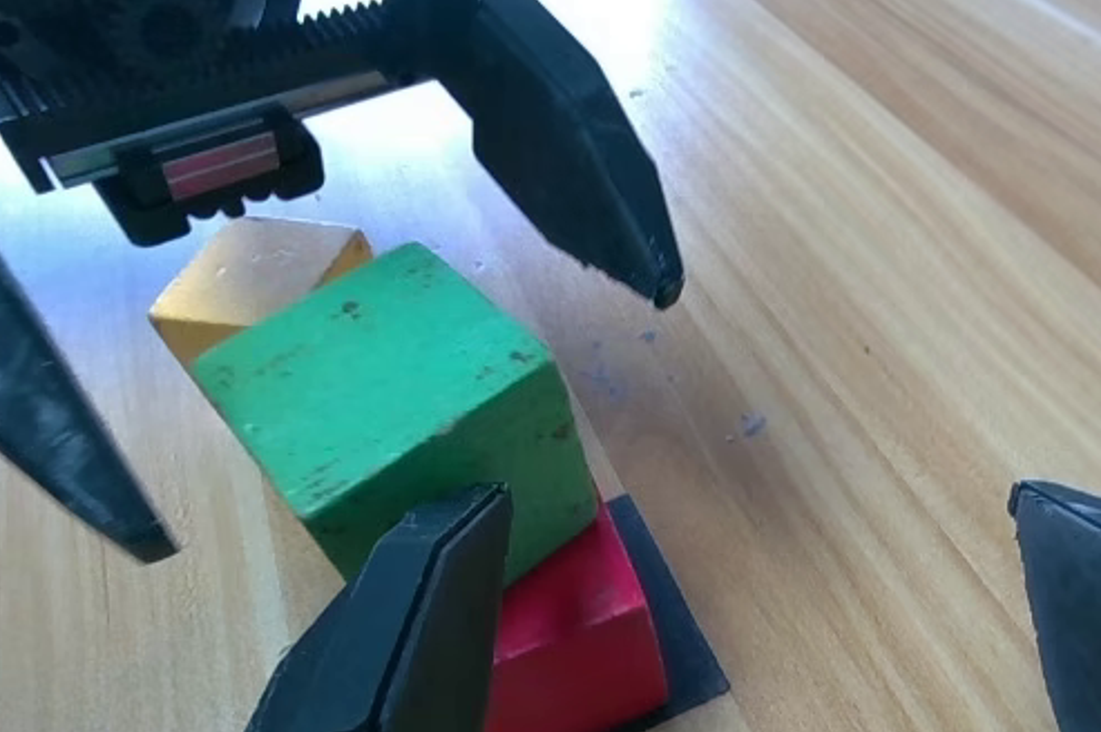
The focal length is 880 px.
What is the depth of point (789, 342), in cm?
23.2
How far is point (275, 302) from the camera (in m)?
0.20
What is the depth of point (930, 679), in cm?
16.8
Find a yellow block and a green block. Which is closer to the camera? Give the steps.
Yellow block: pixel (262, 264), depth ≈ 21.2 cm
Green block: pixel (385, 393), depth ≈ 11.8 cm
Depths: 11.8 < 21.2
Closer to the camera: green block
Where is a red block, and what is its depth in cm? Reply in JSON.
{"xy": [579, 670], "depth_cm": 14.7}
